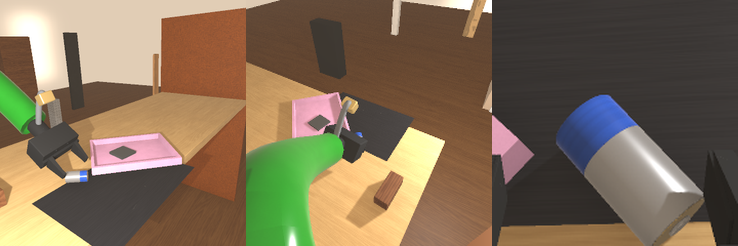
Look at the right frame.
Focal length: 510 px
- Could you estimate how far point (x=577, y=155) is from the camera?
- 17.4 cm
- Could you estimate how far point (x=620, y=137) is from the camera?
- 16.9 cm
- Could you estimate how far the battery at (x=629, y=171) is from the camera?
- 16.4 cm
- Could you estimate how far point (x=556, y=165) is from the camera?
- 19.5 cm
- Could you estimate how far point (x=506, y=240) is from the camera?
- 18.9 cm
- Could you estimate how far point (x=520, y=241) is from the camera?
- 18.8 cm
